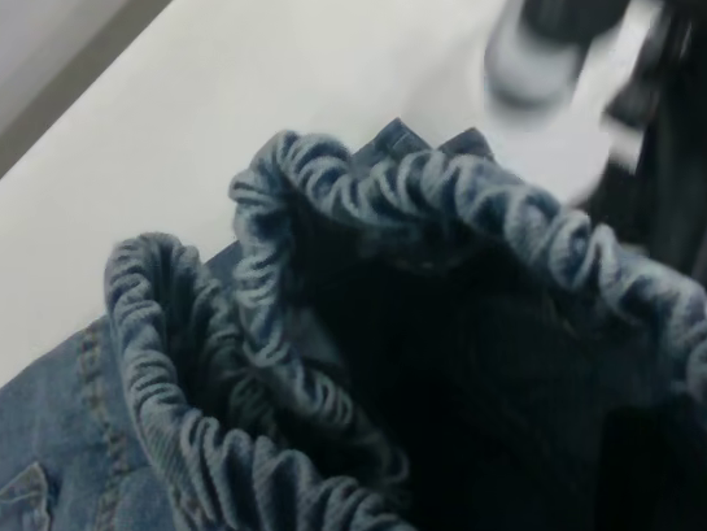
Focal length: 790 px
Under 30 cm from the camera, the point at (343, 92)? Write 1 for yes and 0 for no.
0
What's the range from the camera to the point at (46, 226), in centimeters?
I'd estimate 37.9 cm.
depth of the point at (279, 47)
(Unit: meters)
0.441 m, roughly.
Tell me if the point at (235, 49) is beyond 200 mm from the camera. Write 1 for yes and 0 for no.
1
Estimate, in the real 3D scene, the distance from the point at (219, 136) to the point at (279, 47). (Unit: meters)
roughly 0.067 m
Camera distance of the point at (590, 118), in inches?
The depth is 17.4 in.
